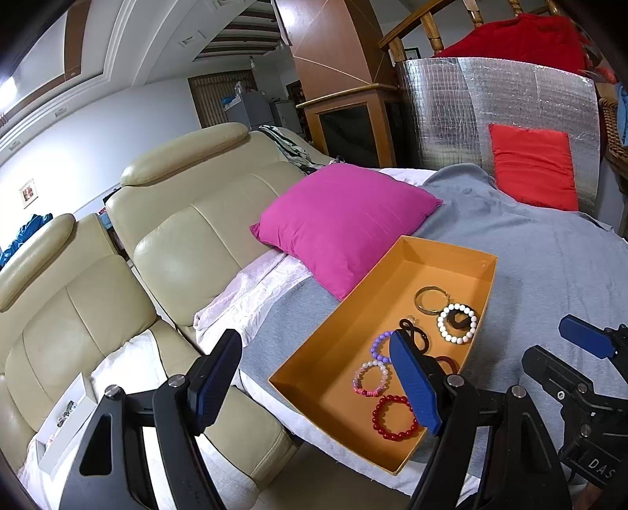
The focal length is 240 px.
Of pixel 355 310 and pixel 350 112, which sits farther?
pixel 350 112

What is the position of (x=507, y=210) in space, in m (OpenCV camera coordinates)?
(0.574, -0.174, 0.526)

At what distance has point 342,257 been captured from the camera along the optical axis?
17.40 inches

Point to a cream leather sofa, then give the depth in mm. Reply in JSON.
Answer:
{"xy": [177, 220], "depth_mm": 592}

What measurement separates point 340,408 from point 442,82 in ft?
4.025

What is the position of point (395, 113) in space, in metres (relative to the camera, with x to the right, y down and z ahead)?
(0.382, -0.729, 0.907)

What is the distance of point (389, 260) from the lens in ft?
1.417

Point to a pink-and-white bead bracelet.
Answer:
[372,377]

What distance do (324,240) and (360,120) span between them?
2.511 feet

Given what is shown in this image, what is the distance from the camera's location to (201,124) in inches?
135.93

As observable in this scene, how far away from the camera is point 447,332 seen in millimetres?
306

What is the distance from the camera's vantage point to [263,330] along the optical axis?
44.6 centimetres

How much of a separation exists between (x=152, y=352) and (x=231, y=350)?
20.90 inches

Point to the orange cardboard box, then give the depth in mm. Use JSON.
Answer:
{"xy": [310, 353], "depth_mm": 332}

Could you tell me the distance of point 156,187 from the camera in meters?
0.612

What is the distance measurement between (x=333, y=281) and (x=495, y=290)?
12.18 inches

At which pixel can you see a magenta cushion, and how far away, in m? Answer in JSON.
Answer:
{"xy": [342, 220], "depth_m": 0.487}

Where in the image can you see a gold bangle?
(431, 300)

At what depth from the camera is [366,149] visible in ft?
3.245

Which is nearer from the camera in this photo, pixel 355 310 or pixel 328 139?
pixel 355 310

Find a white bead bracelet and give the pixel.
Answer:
[457,324]

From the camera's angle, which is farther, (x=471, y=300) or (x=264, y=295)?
(x=264, y=295)

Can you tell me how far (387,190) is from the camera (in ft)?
1.759
